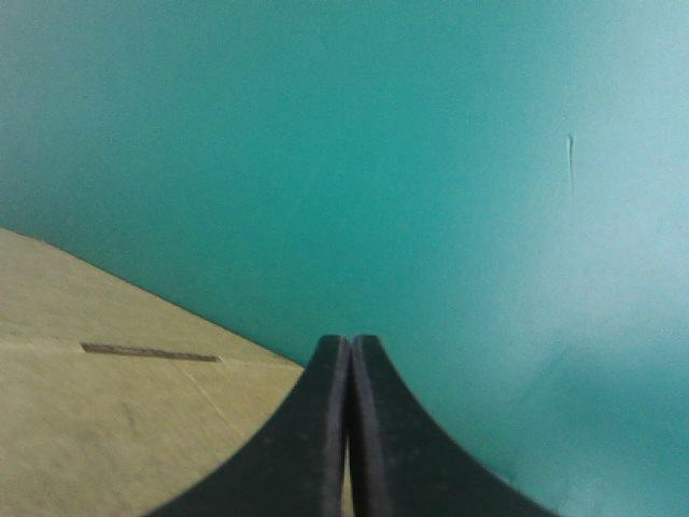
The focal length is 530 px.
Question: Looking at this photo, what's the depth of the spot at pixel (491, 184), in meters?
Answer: 0.237 m

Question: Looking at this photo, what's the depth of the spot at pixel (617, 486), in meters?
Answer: 0.191 m

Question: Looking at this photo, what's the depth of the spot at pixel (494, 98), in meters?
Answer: 0.245 m

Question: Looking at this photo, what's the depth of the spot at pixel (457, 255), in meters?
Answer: 0.239 m

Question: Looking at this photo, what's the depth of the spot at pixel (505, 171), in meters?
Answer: 0.235 m

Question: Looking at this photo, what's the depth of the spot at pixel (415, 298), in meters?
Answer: 0.247 m

